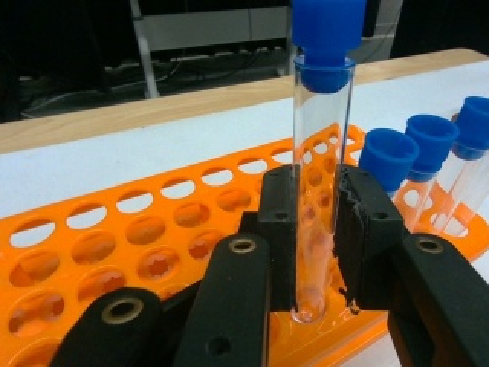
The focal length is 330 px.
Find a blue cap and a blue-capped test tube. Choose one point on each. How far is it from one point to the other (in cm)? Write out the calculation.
Blue cap: at (390, 149), depth ≈ 9.0 cm
Blue-capped test tube: at (485, 115), depth ≈ 11.1 cm
Gap across the image ≈ 4.1 cm
Depth gap = 11.1 − 9.0 = 2.1 cm
Straight-line distance = √(gap across the image² + depth gap²) = √(4.1² + 2.1²) = 4.6 cm
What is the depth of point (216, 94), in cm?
41.7
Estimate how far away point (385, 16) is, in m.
2.577
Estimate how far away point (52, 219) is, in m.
0.158
